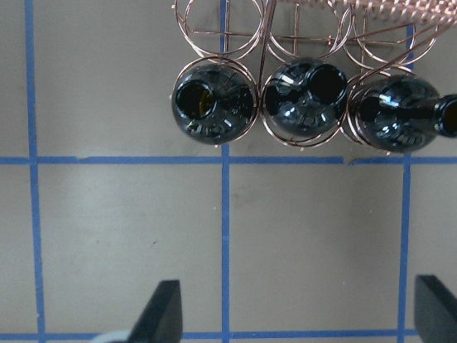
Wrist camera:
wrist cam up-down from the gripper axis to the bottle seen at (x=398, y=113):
6.9 centimeters up.
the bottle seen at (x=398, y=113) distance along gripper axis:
16.3 centimeters.
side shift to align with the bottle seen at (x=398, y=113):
9.6 centimeters right.
